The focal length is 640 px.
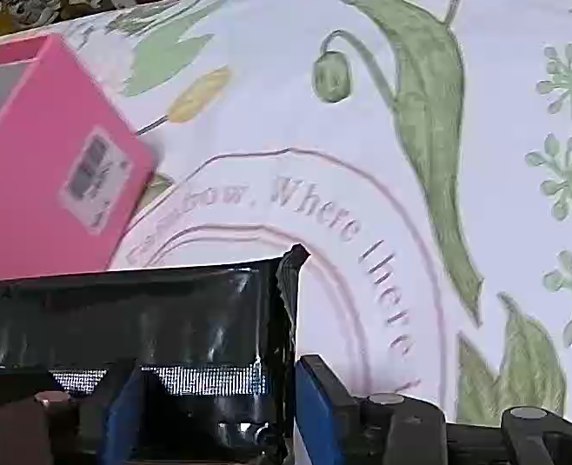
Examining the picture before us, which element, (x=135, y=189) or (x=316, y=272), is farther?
(x=135, y=189)

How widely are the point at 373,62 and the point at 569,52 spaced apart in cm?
11.1

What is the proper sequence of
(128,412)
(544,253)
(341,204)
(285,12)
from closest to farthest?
(128,412), (544,253), (341,204), (285,12)

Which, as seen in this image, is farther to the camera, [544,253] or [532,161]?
[532,161]

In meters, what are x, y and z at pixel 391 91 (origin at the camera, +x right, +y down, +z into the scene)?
(0.057, -0.074, 0.337)

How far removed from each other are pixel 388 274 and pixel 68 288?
5.76 inches

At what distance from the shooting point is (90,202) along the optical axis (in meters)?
0.336

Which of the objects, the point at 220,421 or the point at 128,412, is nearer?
the point at 128,412

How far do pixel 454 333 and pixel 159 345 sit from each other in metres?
0.134

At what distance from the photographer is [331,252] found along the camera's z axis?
0.293m

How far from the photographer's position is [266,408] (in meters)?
0.143

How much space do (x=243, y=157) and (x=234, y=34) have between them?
0.400 feet

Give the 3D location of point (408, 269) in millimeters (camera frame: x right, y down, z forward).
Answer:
(52, 15, 272)

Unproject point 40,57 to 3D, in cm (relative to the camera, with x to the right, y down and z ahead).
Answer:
(-12.0, -8.7, 29.7)

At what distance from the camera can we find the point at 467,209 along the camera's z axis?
0.276 m

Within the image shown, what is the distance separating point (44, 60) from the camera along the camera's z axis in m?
0.299

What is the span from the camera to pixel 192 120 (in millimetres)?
390

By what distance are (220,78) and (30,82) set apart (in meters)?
0.140

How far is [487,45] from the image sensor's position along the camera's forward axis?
1.086 ft

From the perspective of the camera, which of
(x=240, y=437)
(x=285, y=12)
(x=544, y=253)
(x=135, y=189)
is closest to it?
(x=240, y=437)

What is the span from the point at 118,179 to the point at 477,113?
196 millimetres

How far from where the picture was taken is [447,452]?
8.5cm

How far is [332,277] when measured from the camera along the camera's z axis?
28.5 centimetres
